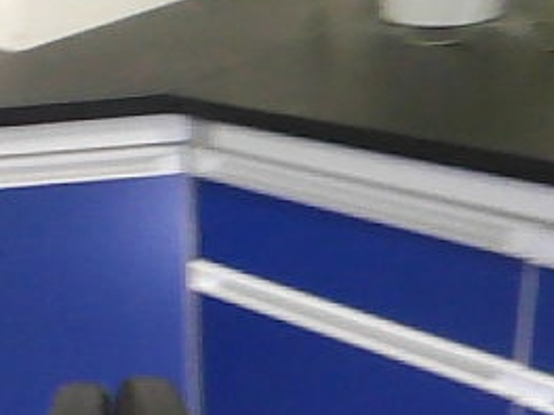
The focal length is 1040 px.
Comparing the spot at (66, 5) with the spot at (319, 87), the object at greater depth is the spot at (66, 5).
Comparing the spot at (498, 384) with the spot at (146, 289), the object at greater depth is the spot at (146, 289).
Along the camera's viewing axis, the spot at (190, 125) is 111.4 centimeters out.
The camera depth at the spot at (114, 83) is 112.8 centimeters.
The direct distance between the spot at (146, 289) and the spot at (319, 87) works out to 30.5 centimeters.
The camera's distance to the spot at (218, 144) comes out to 110.9 centimeters.
